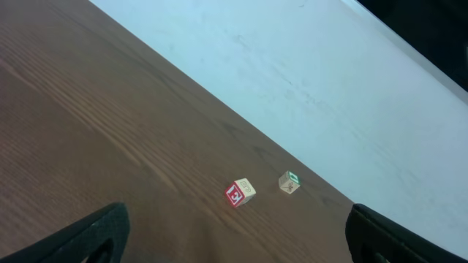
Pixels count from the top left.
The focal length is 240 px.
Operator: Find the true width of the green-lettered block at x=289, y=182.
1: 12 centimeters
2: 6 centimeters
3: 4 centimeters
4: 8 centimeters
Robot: 3
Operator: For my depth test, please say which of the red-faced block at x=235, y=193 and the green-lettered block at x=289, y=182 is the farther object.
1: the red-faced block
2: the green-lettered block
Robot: 2
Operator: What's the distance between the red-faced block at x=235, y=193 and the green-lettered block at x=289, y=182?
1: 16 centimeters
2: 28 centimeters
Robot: 1
